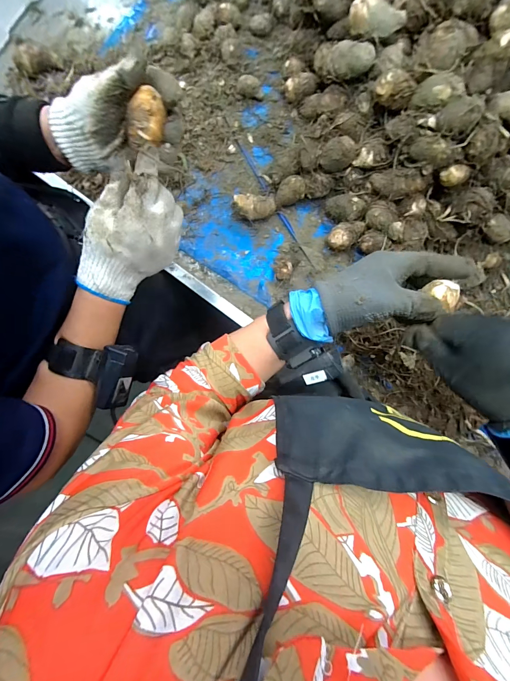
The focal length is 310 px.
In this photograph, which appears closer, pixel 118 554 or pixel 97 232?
pixel 118 554

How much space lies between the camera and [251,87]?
21.04 inches

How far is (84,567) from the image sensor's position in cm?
13.2

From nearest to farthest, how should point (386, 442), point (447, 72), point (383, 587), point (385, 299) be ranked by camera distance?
1. point (383, 587)
2. point (386, 442)
3. point (385, 299)
4. point (447, 72)

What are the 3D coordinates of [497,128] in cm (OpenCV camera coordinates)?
(31.3, -27.3, 39.9)

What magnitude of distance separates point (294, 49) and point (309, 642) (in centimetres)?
73.0

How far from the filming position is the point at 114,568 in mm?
134

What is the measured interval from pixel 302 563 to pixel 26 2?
100.3 centimetres

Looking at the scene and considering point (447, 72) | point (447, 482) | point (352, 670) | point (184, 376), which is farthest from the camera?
point (447, 72)

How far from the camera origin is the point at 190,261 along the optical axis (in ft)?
1.75

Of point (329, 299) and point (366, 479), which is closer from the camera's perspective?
point (366, 479)

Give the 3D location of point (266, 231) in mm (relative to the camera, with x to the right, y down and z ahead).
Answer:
(19, -184, 523)

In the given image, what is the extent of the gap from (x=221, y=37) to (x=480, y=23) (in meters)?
0.39

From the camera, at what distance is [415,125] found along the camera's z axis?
0.42 m

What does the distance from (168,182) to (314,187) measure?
0.25 m

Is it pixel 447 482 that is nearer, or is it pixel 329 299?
pixel 447 482

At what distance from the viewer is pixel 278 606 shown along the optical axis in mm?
140

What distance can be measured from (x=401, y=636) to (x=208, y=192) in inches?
22.86

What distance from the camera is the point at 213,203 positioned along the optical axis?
0.54 meters

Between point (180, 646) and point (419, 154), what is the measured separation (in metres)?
0.55

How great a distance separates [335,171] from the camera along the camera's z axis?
0.48 m

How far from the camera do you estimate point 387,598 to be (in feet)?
0.50

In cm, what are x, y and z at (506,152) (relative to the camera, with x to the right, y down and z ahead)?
(34.2, -25.6, 42.1)
